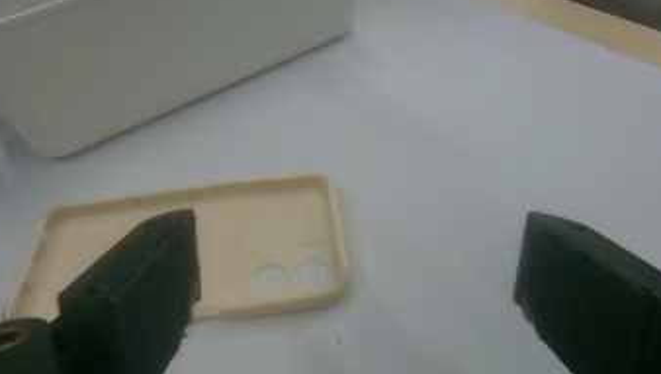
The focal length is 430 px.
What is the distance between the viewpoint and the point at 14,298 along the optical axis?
20.6 centimetres

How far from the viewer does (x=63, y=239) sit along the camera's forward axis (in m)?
0.235

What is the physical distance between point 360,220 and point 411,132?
0.079 meters

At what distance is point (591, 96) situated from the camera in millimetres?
290

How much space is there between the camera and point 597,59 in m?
0.318

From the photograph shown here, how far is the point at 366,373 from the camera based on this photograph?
0.585 feet

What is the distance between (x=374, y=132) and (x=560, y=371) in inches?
6.60

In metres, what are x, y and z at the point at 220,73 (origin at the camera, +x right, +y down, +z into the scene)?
(-0.080, -0.082, 0.308)

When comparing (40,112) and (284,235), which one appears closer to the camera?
(284,235)

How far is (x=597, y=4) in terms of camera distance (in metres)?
1.789

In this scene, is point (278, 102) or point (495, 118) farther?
point (278, 102)

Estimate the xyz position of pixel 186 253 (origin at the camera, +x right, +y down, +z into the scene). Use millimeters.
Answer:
(-30, 14, 88)

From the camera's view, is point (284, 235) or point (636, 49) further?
point (636, 49)

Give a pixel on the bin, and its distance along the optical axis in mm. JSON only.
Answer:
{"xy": [141, 49], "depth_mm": 265}

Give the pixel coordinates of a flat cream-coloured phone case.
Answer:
(202, 249)

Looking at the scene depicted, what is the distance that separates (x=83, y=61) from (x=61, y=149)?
63 mm

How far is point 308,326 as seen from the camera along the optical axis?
0.194m

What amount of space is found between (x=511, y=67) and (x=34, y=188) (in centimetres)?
33.7

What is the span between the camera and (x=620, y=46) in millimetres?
359
